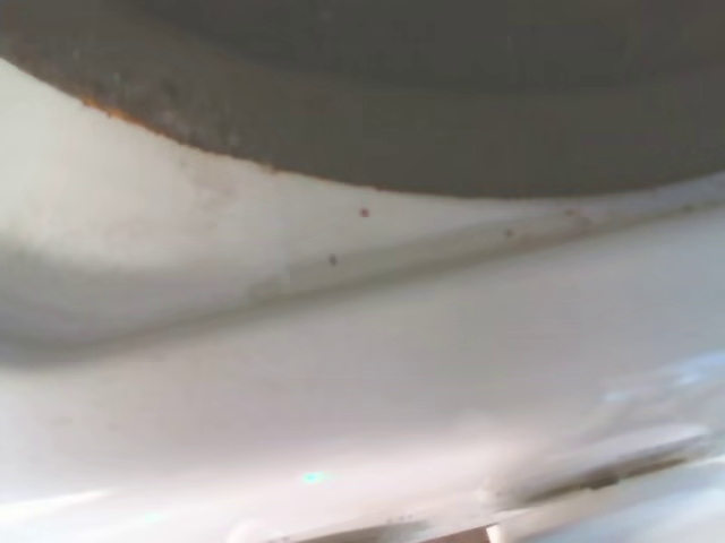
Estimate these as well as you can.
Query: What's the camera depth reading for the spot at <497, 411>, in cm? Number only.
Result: 9.3
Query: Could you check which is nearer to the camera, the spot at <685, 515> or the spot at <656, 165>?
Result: spot at <656, 165>
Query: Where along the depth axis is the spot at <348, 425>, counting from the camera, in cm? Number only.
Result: 8.9
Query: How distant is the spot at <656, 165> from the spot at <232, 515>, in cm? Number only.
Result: 7.8
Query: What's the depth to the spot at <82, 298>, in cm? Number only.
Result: 9.8
